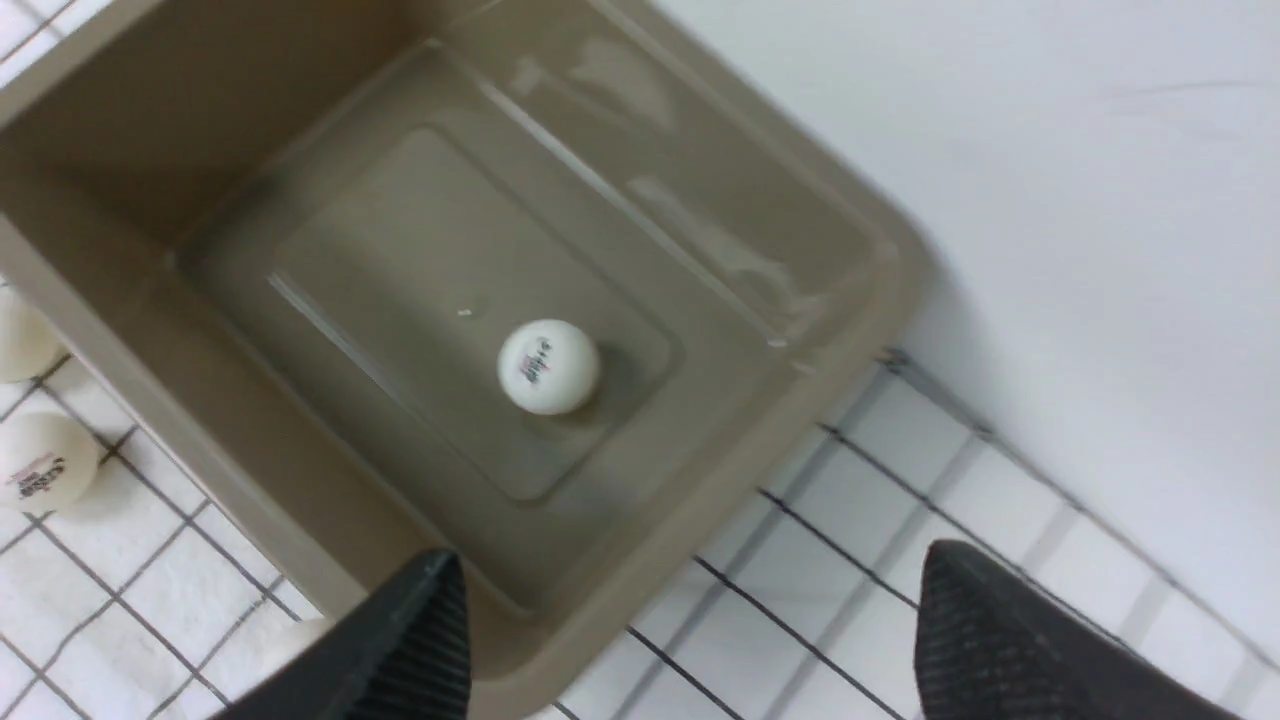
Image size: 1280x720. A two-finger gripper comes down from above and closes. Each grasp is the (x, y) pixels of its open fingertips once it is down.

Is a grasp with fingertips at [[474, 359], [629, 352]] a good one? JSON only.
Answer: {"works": true}

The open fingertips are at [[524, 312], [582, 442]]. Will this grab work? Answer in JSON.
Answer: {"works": false, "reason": "blocked"}

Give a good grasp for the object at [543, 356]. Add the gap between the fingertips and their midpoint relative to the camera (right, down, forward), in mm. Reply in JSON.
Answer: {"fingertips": [[483, 403], [621, 349]], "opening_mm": 62, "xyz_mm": [-45, 0, 379]}

